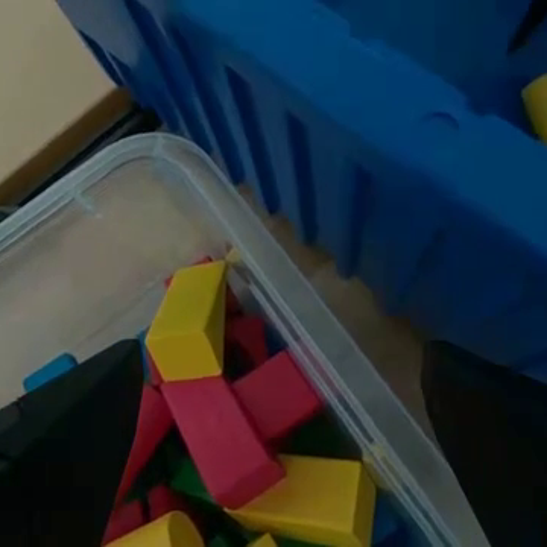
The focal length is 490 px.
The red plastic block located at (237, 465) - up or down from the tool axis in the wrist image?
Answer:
down
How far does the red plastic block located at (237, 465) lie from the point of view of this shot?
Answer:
205 mm
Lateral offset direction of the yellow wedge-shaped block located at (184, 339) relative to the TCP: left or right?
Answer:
left
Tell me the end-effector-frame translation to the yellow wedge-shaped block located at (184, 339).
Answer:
left: 36 mm; down: 43 mm; forward: 95 mm
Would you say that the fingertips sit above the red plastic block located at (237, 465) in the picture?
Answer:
yes
